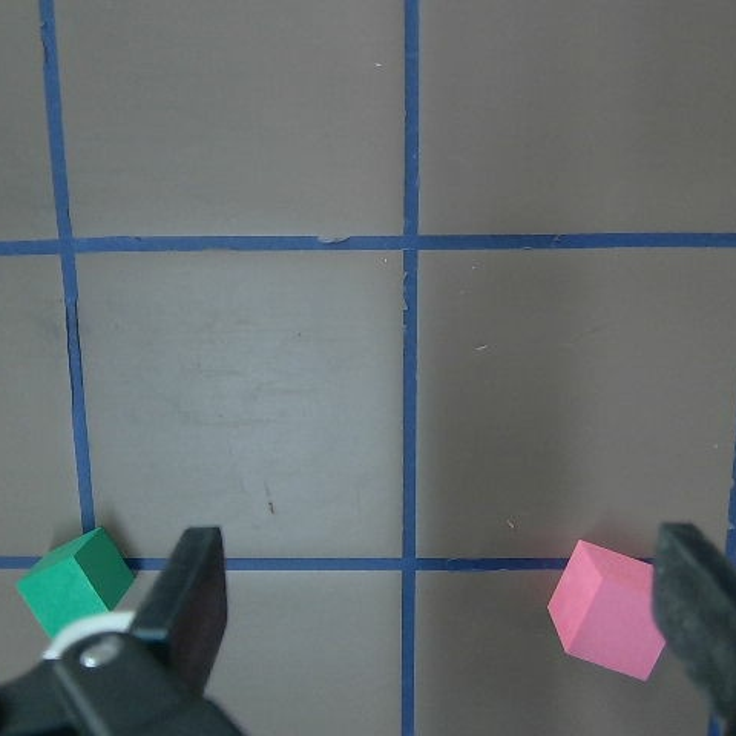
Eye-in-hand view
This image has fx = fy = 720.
Is the pink cube at (609, 611) left or right of the robot hand? Format: JSON
=> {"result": "right"}
The green cube at (75, 578) right of the gripper? Format: JSON
=> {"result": false}
Homework: given the wrist camera view, must the robot's hand move up or down to point directly at the green cube at (75, 578)? Format: JSON
=> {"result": "down"}
From the camera, how far is the green cube at (75, 578) in cm? Format: JSON
=> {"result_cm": 48.0}
How much further along its pointing direction must the tool tip go to reach the level of the pink cube at (609, 611) in cm? Format: JSON
=> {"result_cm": 28.0}
From the camera's perspective on the wrist, up or down to point at the pink cube at (609, 611)? Format: JSON
=> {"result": "down"}
